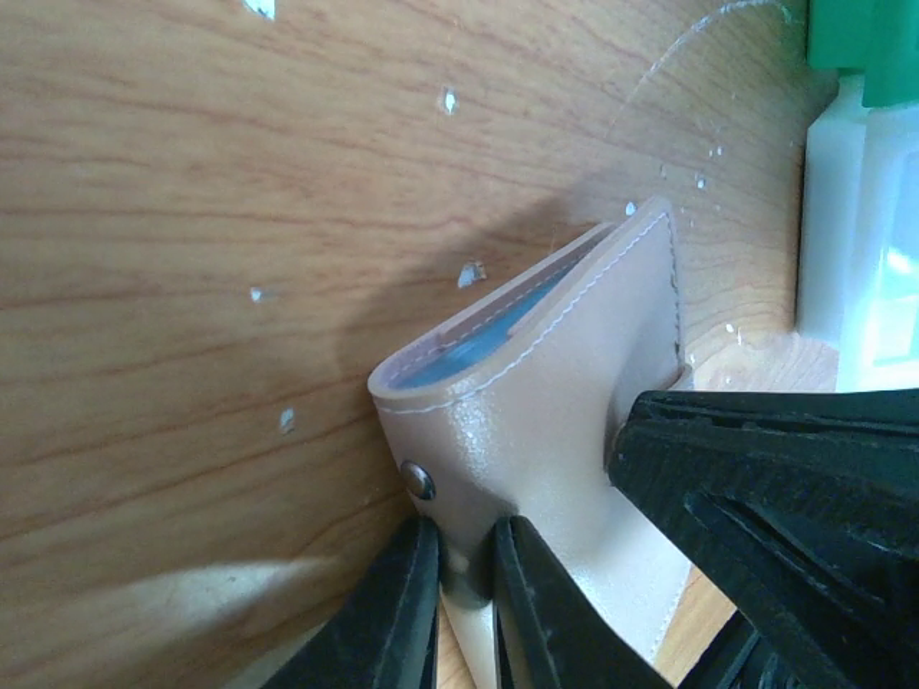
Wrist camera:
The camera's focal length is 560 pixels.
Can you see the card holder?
yes
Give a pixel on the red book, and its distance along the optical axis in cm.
I don't see the red book anywhere in the frame.
